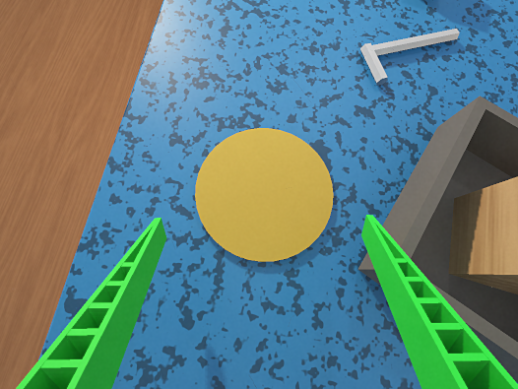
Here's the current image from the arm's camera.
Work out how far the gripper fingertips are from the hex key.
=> 7.3 in
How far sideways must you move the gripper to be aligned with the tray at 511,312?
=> right: 5.8 in
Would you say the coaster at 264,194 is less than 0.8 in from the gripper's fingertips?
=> no
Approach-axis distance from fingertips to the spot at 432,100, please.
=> 4.2 in
